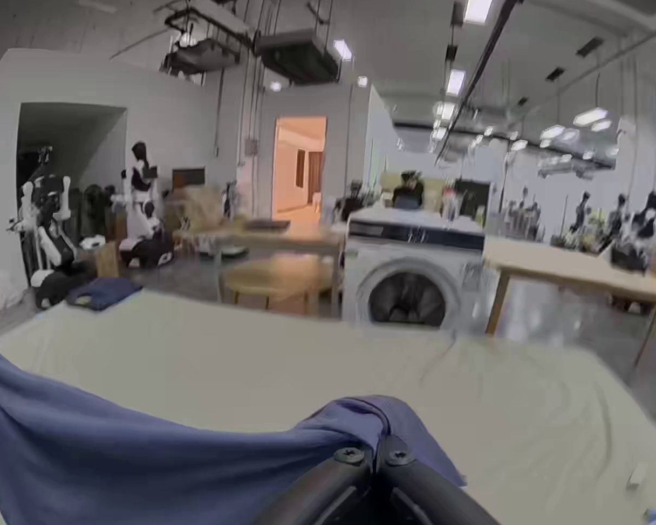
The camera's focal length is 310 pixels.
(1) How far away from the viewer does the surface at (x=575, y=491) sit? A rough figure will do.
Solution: 1 foot
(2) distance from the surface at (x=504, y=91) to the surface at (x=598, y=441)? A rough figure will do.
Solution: 28 feet
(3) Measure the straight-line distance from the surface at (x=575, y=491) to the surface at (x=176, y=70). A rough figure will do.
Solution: 23 feet
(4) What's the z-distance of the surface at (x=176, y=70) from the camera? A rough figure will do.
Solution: 16 feet
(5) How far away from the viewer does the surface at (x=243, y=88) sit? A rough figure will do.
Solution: 18 feet
